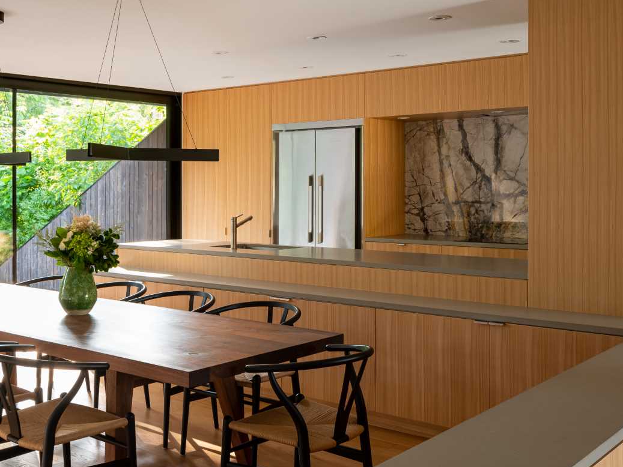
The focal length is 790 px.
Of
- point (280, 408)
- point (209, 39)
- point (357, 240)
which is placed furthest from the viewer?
point (357, 240)

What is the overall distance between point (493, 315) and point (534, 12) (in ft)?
5.40

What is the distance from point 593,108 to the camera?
13.7ft

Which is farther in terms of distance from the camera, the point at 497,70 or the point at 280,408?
the point at 497,70

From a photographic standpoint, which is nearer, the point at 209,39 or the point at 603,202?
the point at 603,202

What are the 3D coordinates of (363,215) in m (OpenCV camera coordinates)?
(0.47, -0.16, 7.30)

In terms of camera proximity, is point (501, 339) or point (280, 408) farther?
point (501, 339)

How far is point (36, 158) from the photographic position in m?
8.19

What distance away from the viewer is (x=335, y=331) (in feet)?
15.8

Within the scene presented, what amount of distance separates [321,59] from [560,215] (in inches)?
112

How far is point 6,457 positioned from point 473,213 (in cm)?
511

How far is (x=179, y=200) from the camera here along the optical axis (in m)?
8.77

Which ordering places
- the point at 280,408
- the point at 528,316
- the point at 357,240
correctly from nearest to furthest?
the point at 280,408, the point at 528,316, the point at 357,240

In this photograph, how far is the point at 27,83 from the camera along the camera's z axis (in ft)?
23.8

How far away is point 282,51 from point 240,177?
2291mm

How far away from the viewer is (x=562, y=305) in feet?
14.2

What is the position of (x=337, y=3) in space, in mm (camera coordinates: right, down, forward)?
(148, -1320, 4608)

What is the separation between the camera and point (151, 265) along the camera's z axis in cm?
622

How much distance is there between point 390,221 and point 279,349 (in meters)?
4.37

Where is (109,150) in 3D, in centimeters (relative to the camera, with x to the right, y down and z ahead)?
(-116, -47, 446)

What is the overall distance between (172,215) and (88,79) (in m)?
1.88

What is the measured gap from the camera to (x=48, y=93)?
743 cm

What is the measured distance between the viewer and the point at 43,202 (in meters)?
7.82
